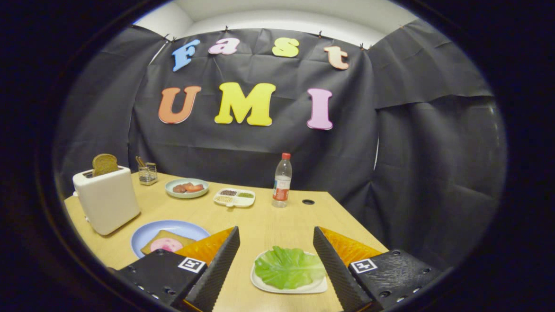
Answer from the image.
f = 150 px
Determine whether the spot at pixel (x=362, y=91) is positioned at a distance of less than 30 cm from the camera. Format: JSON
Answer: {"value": false}
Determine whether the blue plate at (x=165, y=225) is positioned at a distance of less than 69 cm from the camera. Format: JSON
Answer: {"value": true}
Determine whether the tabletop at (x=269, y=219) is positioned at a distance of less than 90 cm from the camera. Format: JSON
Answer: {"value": true}
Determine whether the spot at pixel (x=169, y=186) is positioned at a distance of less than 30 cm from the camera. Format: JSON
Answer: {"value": false}
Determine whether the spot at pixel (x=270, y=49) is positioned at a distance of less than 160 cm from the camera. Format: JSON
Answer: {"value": true}
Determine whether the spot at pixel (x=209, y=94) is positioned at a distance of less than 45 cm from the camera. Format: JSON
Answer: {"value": false}
